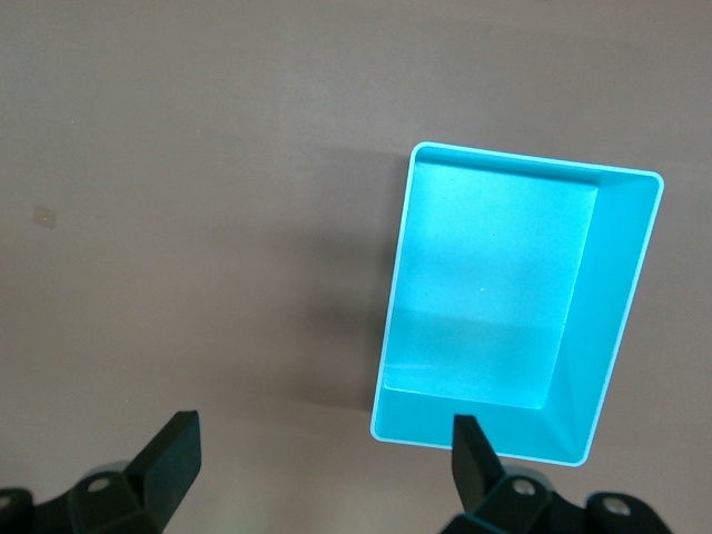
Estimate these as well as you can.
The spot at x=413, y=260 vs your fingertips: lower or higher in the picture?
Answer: higher
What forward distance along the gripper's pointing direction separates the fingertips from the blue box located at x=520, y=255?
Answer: roughly 36.7 cm
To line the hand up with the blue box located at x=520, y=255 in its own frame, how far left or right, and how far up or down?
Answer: right by 21.2 cm; up by 3.4 cm
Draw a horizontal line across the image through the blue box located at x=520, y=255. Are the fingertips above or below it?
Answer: below
